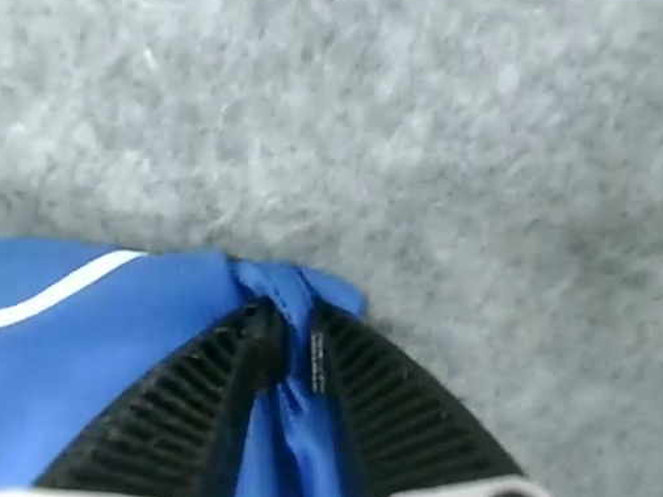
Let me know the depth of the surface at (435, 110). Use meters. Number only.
0.099

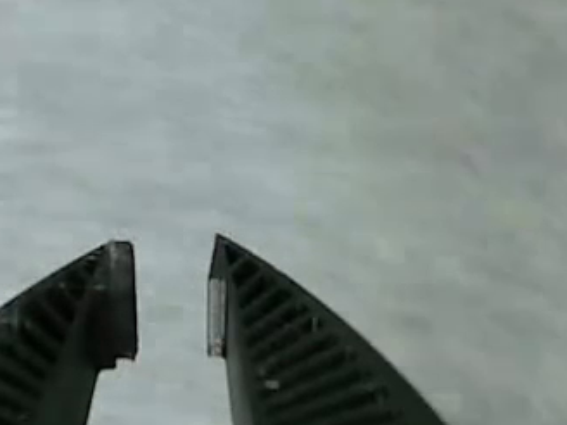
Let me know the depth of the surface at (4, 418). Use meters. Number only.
0.089

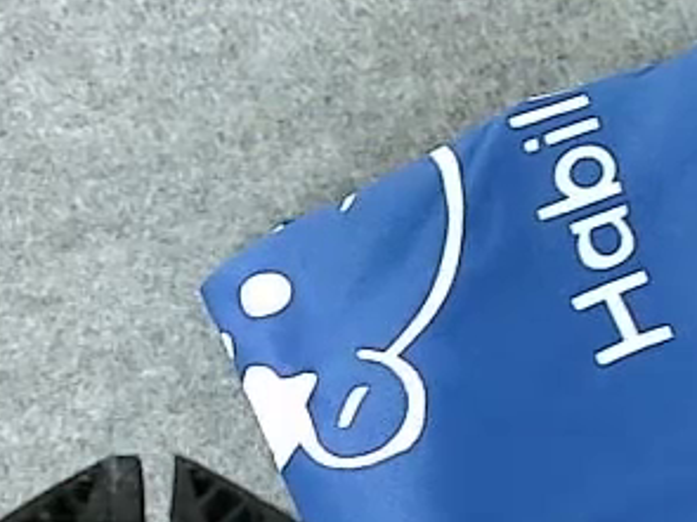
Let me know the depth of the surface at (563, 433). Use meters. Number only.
0.248

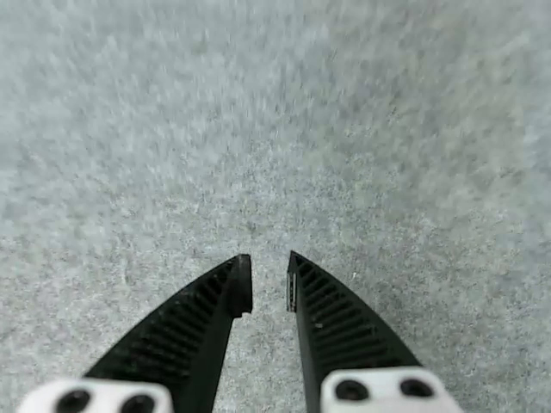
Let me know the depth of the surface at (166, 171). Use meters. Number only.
0.217

